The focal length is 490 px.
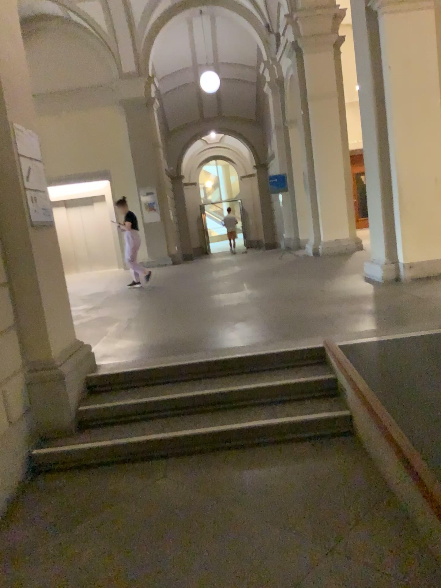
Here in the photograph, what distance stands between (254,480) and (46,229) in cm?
225

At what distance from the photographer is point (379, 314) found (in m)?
4.33

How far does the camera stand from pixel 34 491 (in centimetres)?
288

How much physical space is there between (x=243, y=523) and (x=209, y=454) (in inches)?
29.6

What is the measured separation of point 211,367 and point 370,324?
4.63ft

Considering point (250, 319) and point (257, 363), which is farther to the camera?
point (250, 319)

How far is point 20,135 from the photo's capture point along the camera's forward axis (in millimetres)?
3236

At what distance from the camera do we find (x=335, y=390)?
134 inches

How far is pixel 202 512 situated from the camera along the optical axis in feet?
8.07

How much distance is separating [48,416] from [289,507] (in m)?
1.77

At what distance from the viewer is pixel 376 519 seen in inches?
88.1

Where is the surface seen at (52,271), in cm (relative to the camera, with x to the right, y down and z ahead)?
(-123, -16, 360)

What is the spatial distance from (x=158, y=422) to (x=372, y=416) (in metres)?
1.45

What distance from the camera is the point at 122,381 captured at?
371cm

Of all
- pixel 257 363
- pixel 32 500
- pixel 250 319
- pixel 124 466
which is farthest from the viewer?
pixel 250 319

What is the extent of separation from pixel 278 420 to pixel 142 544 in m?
1.16

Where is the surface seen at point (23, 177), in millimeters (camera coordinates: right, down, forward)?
(-1307, -760, 3240)

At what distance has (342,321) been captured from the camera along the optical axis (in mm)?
4285

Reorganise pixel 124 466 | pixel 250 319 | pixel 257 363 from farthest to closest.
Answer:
pixel 250 319 → pixel 257 363 → pixel 124 466

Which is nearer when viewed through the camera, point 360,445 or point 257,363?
point 360,445

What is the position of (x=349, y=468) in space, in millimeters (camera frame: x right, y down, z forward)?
(695, 959, 2674)

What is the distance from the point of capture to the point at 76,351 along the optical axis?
3.61 metres
